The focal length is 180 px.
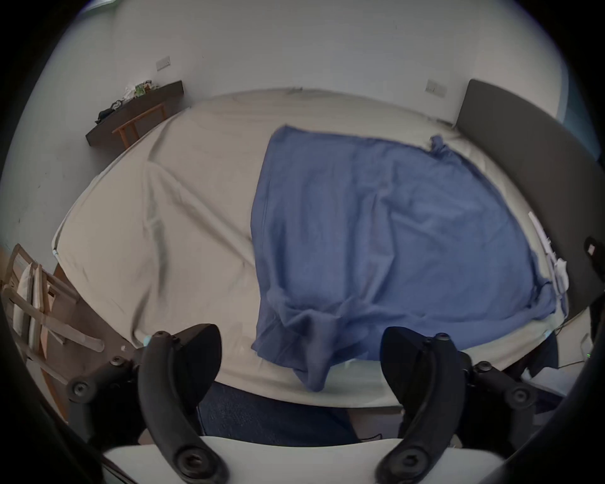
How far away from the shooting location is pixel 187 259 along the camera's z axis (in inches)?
7.57

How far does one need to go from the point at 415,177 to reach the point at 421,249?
0.640ft

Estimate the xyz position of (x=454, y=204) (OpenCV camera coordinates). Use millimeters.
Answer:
(307, -77, 273)

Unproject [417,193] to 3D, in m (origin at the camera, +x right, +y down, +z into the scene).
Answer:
(0.214, -0.093, 0.283)

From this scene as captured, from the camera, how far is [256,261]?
19.2 centimetres

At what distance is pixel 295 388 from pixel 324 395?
2.7 cm

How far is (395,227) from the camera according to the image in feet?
0.75

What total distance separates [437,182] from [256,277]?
412 millimetres

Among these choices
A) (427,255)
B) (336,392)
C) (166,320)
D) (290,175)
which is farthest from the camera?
(290,175)

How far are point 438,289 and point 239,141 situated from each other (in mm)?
493

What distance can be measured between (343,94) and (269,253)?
1319 mm

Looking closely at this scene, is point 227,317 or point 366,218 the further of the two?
point 366,218

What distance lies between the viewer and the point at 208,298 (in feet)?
0.55

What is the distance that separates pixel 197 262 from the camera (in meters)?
0.19

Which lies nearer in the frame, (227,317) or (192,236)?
(227,317)

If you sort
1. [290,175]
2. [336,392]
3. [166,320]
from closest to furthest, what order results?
1. [336,392]
2. [166,320]
3. [290,175]

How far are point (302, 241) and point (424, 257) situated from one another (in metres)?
0.16

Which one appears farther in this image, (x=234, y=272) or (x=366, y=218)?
(x=366, y=218)

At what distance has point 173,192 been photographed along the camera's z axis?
10.31 inches

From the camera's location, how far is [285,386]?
0.425 feet

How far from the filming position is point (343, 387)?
12.8 centimetres

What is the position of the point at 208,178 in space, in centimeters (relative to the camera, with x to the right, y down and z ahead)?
(-17.5, -12.0, 28.9)

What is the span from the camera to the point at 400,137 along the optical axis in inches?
18.05
